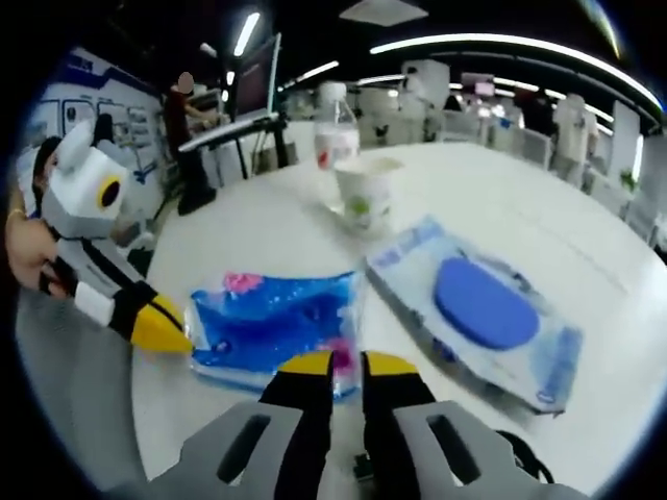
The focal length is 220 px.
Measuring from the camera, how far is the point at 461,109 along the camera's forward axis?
205.5 cm

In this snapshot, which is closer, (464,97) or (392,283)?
(392,283)

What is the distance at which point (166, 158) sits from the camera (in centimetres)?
256.6

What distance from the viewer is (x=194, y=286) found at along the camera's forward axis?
0.20m

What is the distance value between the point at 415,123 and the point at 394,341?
354.4cm

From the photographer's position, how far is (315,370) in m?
0.09

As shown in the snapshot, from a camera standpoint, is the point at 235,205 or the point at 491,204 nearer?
the point at 491,204

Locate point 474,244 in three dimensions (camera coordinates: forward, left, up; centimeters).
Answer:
(23.2, -15.5, 1.1)

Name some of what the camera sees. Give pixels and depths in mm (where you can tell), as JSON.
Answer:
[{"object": "blue lid", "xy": [485, 313], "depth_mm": 143}, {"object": "water bottle", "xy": [334, 146]}, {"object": "paper cup", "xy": [365, 193], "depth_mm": 211}, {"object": "tissue pack", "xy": [276, 323], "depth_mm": 151}]

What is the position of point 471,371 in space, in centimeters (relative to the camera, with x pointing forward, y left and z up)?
(10.9, -8.0, -7.4)

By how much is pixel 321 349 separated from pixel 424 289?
0.321 ft

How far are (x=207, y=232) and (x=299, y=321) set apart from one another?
9.72 inches

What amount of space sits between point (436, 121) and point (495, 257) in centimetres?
346.2

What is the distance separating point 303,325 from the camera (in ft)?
0.50

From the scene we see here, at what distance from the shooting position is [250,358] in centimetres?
13.5

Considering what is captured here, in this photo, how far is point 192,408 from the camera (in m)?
0.10

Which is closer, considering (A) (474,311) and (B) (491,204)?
(A) (474,311)

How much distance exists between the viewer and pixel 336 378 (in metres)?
0.12
